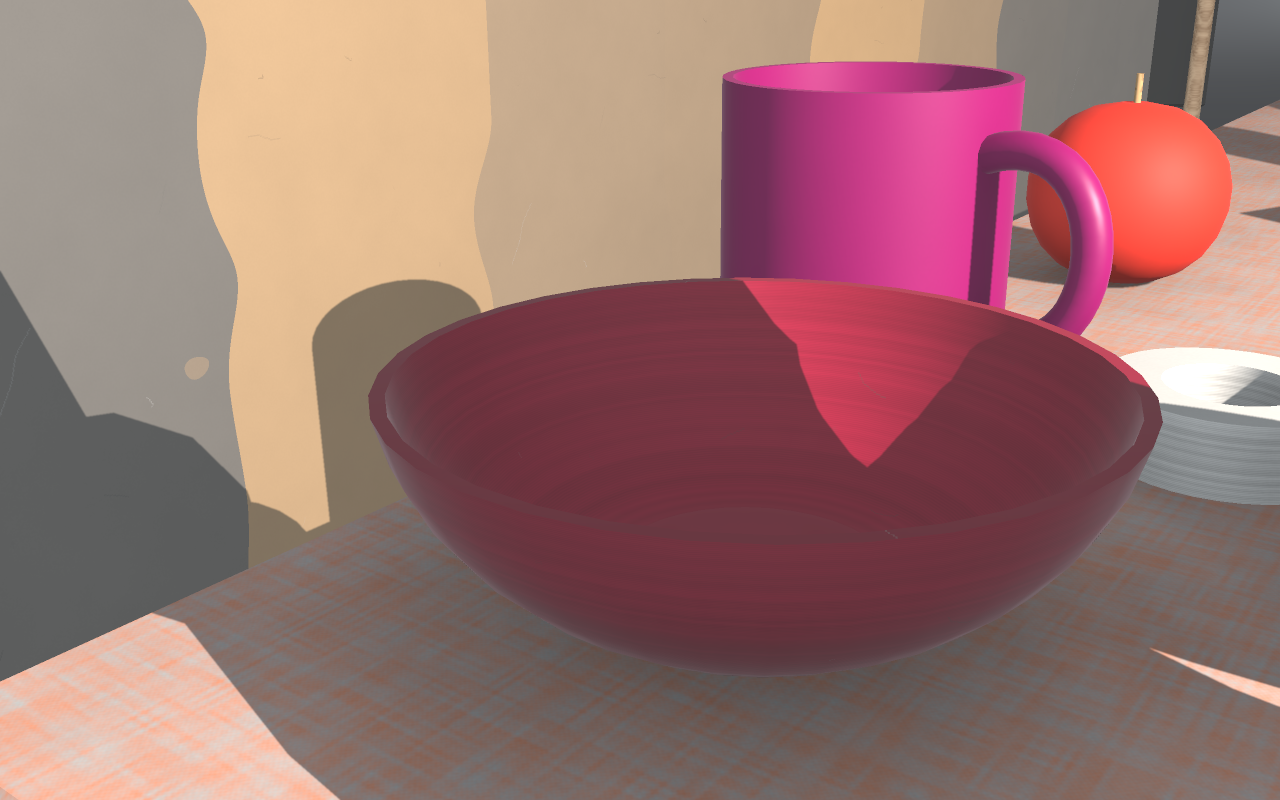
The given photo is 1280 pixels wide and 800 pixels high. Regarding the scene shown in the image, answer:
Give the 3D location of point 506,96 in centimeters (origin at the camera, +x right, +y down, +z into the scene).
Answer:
(-6.6, -15.0, 63.9)

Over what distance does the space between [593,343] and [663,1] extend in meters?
0.47

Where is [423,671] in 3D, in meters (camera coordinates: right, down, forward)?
(-0.039, 0.049, 0.233)

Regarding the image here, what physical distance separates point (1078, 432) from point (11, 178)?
373 millimetres

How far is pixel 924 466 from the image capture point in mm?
285

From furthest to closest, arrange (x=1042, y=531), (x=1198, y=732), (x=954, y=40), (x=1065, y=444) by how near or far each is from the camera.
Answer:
1. (x=954, y=40)
2. (x=1065, y=444)
3. (x=1198, y=732)
4. (x=1042, y=531)

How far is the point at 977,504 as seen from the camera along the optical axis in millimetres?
268

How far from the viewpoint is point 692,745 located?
211 millimetres

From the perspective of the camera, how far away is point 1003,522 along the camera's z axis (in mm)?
184

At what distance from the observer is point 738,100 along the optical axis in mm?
344

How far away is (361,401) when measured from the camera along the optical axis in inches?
23.71

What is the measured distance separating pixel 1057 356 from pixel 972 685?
0.08 meters

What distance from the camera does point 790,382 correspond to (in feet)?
1.01

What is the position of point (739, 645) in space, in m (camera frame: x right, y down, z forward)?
(0.015, 0.037, 0.196)

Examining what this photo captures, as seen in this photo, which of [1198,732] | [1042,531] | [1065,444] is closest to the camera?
[1042,531]

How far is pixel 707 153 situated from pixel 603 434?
1.703 ft

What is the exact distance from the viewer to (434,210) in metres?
0.61

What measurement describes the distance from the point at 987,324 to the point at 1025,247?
0.27 metres

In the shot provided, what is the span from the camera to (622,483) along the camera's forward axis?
0.29 m

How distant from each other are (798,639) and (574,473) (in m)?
0.10

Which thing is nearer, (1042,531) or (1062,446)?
(1042,531)

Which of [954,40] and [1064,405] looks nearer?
[1064,405]
